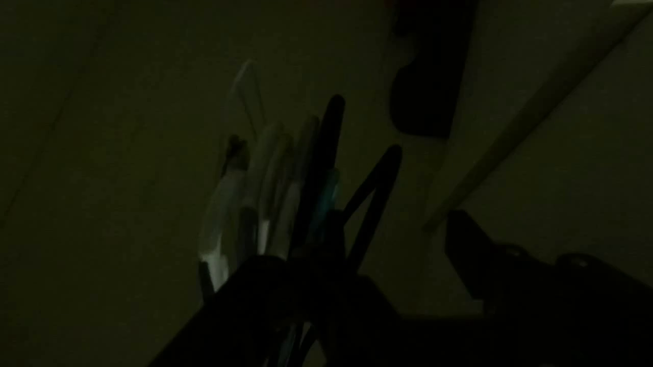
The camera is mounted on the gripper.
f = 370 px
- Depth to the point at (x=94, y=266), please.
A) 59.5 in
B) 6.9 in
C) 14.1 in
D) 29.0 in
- D)
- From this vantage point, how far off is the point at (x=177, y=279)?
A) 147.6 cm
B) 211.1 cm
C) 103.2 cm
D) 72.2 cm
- D)
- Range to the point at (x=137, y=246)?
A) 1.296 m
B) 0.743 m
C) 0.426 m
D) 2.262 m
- B)
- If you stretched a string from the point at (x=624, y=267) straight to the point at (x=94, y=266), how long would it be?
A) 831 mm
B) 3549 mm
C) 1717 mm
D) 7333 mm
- A)
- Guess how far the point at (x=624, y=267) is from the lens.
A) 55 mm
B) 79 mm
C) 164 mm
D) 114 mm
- C)
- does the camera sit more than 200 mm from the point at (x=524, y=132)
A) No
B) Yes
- B)
